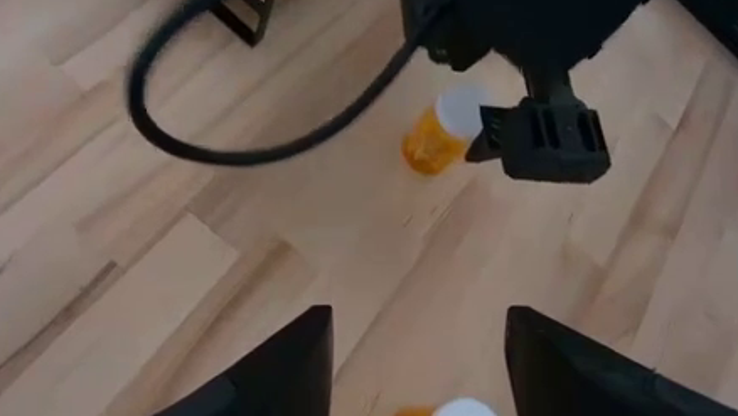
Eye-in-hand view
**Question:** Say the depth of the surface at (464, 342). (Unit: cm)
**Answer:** approximately 37.7 centimeters

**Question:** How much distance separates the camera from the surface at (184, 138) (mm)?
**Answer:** approximately 356 millimeters

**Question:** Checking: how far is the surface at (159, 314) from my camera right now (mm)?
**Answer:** approximately 314 millimeters

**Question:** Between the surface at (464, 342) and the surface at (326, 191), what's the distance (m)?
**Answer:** approximately 0.143 meters

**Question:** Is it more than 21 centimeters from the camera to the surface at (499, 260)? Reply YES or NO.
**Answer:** YES

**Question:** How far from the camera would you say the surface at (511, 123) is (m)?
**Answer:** approximately 0.273 meters

